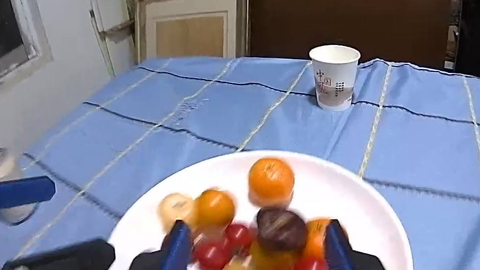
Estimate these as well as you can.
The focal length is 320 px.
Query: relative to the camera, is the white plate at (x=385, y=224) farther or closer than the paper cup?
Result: closer
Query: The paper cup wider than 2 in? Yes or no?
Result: Yes.
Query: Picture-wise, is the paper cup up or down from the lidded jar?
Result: up
